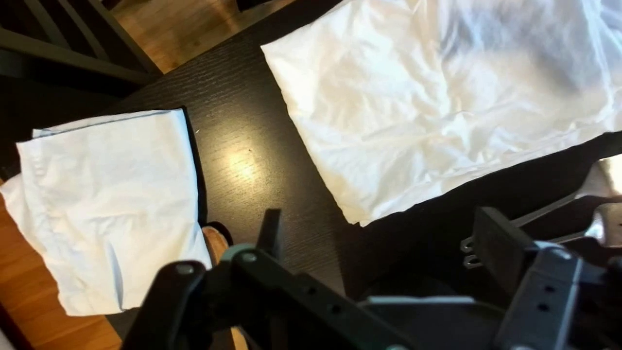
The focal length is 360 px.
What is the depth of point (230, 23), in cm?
117.3
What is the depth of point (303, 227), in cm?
49.7
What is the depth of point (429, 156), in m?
0.42
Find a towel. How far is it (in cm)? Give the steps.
Location: (102, 200)
Opposite edges: (85, 119), (123, 310)
Apparent size = √((123 - 85)² + (310 - 119)²) = 195 px
True size ≈ 28.3 cm
Distance = focal length × true size / apparent size = 360 × 28.3 / 195 = 52.2 cm
